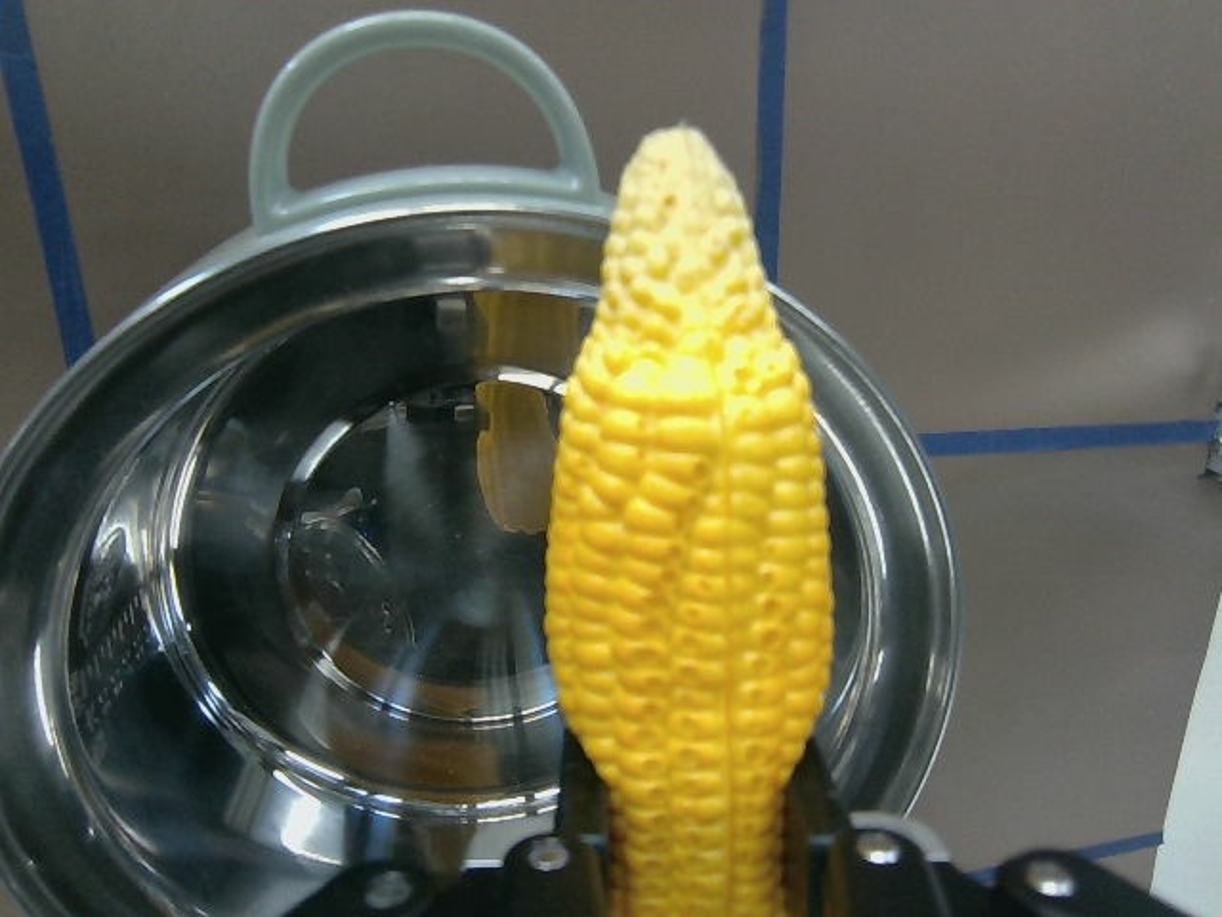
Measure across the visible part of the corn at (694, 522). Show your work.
Real size ≈ 4.1 cm
Edges: (550, 522), (829, 522)
Apparent size = 829 - 550 = 279 px
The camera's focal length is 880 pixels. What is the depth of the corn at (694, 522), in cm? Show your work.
Depth = focal length × real size / apparent size = 880 × 4.1 / 279 = 12.9 cm
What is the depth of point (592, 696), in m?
0.130
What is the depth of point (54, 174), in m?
0.275
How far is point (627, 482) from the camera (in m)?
0.122
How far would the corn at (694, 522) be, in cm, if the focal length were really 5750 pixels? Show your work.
Depth = focal length × real size / apparent size = 5750 × 4.1 / 279 = 84.5 cm
